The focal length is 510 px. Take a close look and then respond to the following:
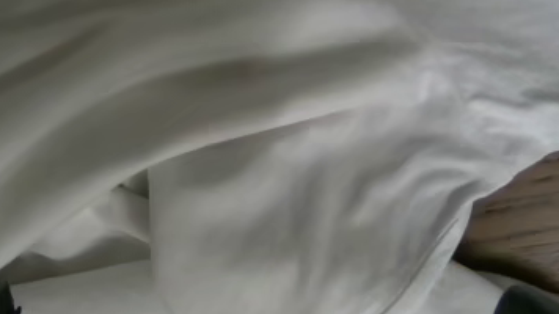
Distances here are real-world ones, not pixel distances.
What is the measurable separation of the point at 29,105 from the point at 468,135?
17.8cm

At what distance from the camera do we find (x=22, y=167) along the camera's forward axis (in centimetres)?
21.9

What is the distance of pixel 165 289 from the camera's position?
0.587 feet

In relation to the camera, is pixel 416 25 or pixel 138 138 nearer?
pixel 416 25

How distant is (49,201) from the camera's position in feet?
0.723

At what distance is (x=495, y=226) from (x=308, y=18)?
0.103 m

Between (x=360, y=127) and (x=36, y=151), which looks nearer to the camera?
(x=360, y=127)

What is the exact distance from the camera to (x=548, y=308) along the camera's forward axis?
0.276 feet

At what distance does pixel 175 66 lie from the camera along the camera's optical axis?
0.649 feet

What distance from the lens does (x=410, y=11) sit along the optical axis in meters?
0.180

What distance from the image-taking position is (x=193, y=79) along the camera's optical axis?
0.198 meters

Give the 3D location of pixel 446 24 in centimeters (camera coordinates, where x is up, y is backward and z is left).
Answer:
(4.7, -17.9, -5.9)

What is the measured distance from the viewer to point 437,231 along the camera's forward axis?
19.0 cm

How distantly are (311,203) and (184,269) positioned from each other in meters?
0.054

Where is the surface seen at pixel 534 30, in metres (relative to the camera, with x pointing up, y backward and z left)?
(0.043, -0.175, -0.087)

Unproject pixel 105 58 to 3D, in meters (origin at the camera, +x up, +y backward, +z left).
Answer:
(0.040, -0.201, 0.071)

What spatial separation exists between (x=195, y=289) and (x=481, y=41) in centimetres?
13.1

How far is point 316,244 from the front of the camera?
18.9 cm

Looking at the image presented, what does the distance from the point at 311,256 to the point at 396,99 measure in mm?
64

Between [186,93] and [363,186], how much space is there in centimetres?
7.8

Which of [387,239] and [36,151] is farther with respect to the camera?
[36,151]
